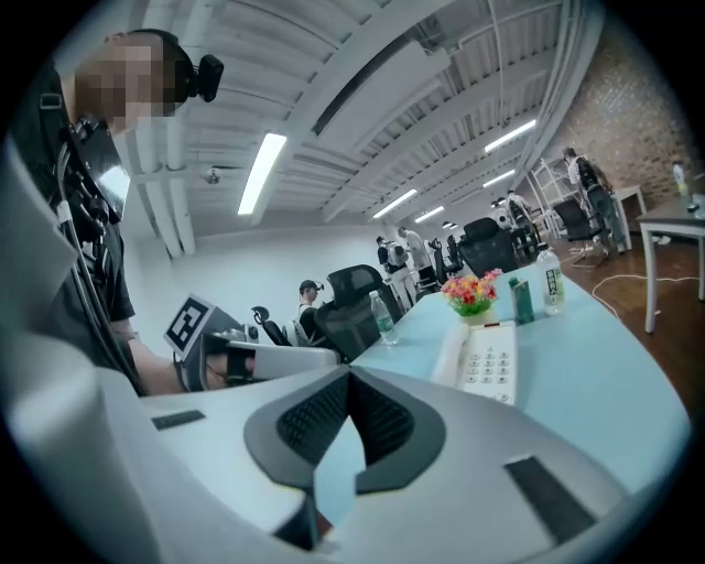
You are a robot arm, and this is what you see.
what is distance of pixel (x=204, y=255) to the camera 2.10 m
For pixel (x=399, y=201) and pixel (x=295, y=270), whose distance to the camera is larger? pixel (x=399, y=201)
what depth is pixel (x=321, y=218) at 3.67 m
Tell me which of pixel (x=294, y=274) and pixel (x=267, y=355) sits nearer to the lens. pixel (x=267, y=355)
How far away does pixel (x=343, y=228) sit from the point where this was shot? 3.99 m
distance pixel (x=321, y=218) and pixel (x=343, y=228) 0.60 m
Q: distance between pixel (x=267, y=355) and pixel (x=295, y=270)? 3.06 m
Taking depth into account, what's the distance between pixel (x=399, y=201) and pixel (x=294, y=274)? 3.02 m
